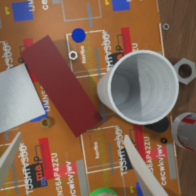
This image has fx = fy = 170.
When point 146,32 and the block at 61,86 are compared by camera distance, the farther is point 146,32.
The scene depth at the cap at 159,125 is 29.1 cm.
From the block at 61,86 to the nut at 45,126 it is 7.2 cm.
The Euclidean distance from the cap at 159,125 to the tile at 8,99 measures 24.2 cm.
Along the camera's viewing axis, the tile at 8,99 is 25.4 cm out.
The distance from the coin at 78,35 to the cup at 140,87 is 12.9 cm.
The nut at 45,126 has a depth from the camera of 26.5 cm.
Measured in 3D, the distance from point 4,107 to point 146,32 is 26.9 cm.
